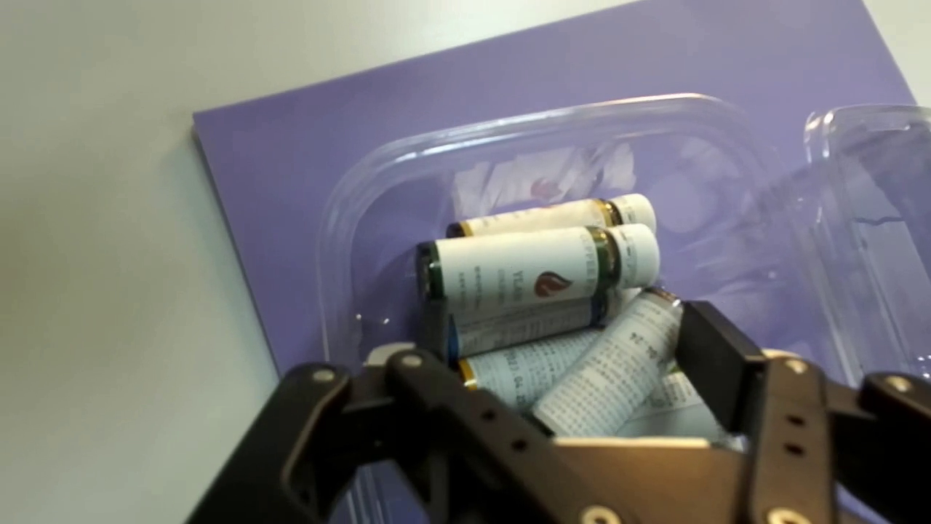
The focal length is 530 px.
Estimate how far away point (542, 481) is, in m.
0.08
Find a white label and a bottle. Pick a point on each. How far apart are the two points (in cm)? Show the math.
White label: pixel (512, 270), depth: about 16.1 cm
Bottle: pixel (622, 209), depth: about 18.5 cm
Gap across the image: about 4.5 cm
Depth gap = 18.5 - 16.1 = 2.4 cm
Total distance = sqrt(gap across the image^2 + depth gap^2) = sqrt(4.5^2 + 2.4^2) = 5.1 cm
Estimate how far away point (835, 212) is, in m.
0.24
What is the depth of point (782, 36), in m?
0.26
